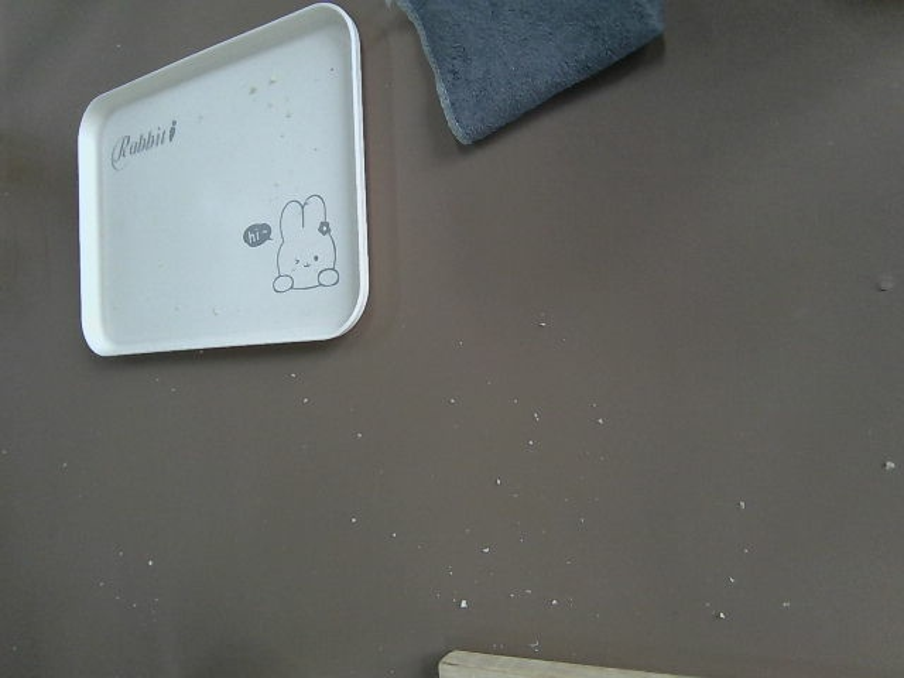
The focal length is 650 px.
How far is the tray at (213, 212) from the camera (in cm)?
48.8
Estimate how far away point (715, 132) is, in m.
0.313
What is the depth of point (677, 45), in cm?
32.3
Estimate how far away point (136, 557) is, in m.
0.540
